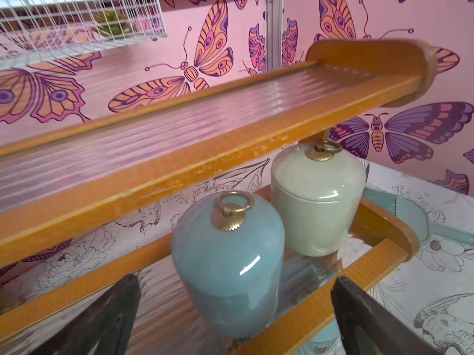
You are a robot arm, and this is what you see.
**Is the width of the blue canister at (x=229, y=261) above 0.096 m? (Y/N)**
N

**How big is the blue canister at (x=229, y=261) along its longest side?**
0.096 m

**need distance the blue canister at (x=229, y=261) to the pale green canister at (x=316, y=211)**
0.079 m

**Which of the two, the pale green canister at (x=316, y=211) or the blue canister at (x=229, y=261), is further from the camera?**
the pale green canister

